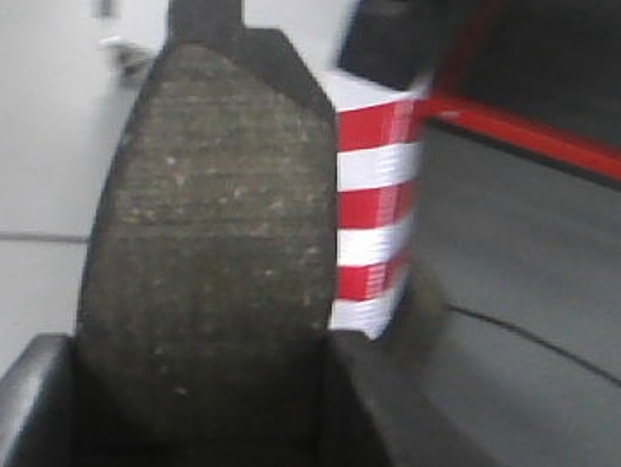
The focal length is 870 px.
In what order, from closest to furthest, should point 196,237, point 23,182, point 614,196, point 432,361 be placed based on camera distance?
point 196,237 → point 432,361 → point 23,182 → point 614,196

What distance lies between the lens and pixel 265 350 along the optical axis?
0.117 m

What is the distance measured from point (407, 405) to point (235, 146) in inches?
1.45

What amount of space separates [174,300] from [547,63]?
2.094 meters

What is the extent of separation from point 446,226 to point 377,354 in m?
1.598

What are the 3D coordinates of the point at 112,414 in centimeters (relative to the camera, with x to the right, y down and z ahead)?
(-2.6, 2.4, 11.6)

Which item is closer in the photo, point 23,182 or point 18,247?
point 18,247

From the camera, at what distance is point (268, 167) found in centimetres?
10.9

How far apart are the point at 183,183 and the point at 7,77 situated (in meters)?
1.860

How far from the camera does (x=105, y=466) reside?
0.115 metres

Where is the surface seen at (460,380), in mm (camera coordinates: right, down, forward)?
(232, 231, 1444)

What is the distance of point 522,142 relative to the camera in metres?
1.702

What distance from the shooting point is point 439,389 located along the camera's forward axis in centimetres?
141.8

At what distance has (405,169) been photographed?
117.1 centimetres

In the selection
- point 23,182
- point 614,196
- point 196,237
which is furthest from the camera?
point 614,196

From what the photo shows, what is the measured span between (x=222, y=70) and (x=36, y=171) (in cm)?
159.9

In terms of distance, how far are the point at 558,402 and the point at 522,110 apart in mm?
735

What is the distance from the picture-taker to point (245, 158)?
109mm

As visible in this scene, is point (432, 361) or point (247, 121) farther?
point (432, 361)

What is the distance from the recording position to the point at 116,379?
11.6 cm

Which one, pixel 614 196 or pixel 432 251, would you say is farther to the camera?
pixel 614 196

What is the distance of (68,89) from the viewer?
5.971ft

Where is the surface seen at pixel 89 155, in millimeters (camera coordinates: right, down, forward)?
(-434, -153, 1680)
